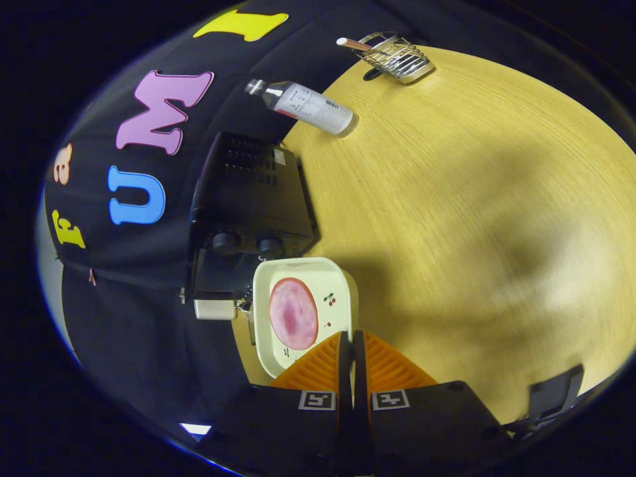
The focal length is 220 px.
- estimated depth of the wooden table at <484, 199>: 15.1 centimeters
- estimated depth of the toaster oven at <246, 212>: 26.5 centimeters
- estimated depth of the point at <398, 214>: 22.9 centimeters
- estimated depth of the point at <369, 298>: 25.2 centimeters
- estimated depth of the point at <333, 203>: 32.2 centimeters
- estimated depth of the point at <410, 324>: 20.2 centimeters
- Euclidean distance the toaster oven at <246, 212> to the wooden table at <484, 199>: 26.6 centimeters
